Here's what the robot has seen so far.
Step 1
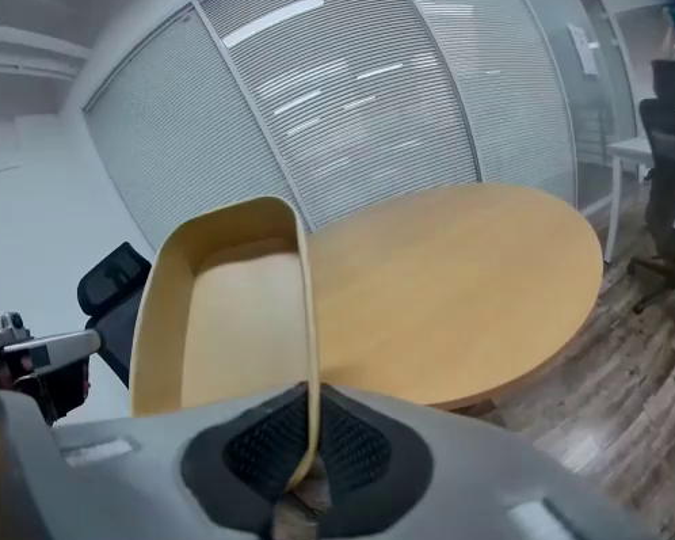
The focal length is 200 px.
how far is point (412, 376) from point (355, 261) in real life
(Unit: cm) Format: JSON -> {"answer_cm": 39.8}
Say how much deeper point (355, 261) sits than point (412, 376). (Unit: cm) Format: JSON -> {"answer_cm": 36.1}
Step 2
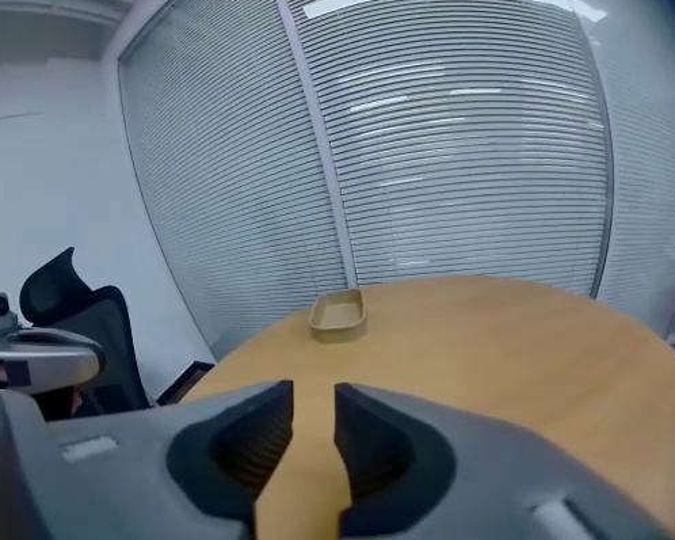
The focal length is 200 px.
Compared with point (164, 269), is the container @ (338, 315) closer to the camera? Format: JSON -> {"answer": true}
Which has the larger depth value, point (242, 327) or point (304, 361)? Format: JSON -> {"answer": "point (242, 327)"}
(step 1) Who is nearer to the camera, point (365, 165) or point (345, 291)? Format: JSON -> {"answer": "point (345, 291)"}
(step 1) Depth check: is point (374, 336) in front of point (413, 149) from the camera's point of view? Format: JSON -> {"answer": true}
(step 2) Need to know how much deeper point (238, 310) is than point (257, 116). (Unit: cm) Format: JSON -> {"answer_cm": 40.3}
